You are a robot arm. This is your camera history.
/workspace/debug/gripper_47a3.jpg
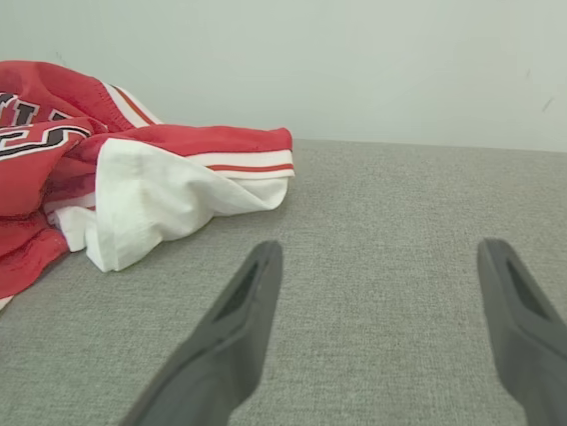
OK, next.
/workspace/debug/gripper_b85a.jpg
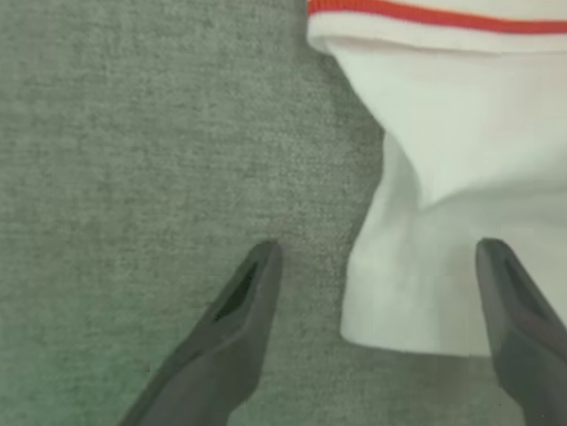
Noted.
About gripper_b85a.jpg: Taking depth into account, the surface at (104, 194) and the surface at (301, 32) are 5cm apart.
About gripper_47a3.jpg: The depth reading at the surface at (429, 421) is 19cm.
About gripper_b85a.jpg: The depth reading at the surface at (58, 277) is 10cm.
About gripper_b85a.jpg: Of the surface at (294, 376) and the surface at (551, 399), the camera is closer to the surface at (551, 399).
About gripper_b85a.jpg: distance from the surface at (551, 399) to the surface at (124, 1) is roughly 11cm
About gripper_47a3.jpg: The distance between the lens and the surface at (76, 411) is 22cm.
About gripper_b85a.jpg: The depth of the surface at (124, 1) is 11cm.
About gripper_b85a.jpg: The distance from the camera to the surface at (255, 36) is 11cm.
